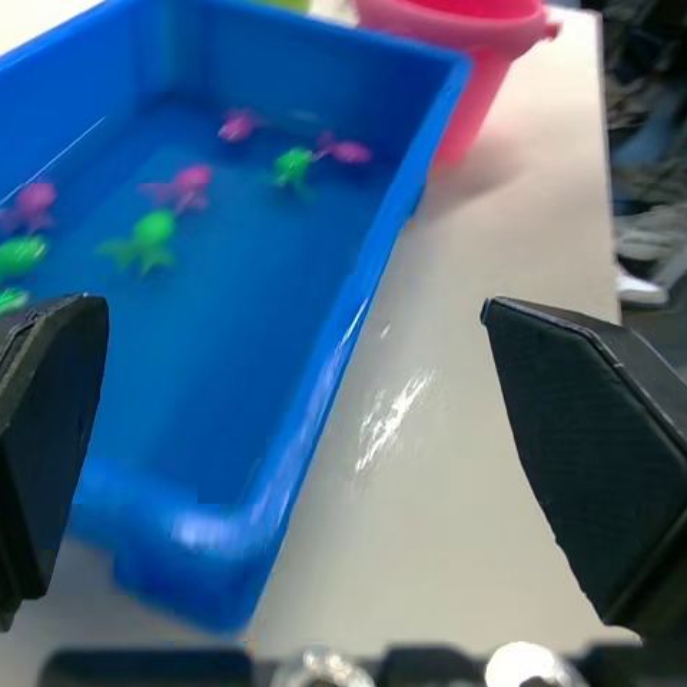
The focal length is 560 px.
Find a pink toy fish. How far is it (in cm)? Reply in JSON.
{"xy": [29, 211], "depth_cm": 27.6}
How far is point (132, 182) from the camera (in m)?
0.314
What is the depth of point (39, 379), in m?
0.066
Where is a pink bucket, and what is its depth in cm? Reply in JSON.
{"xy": [493, 32], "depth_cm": 31.8}
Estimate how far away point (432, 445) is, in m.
0.231
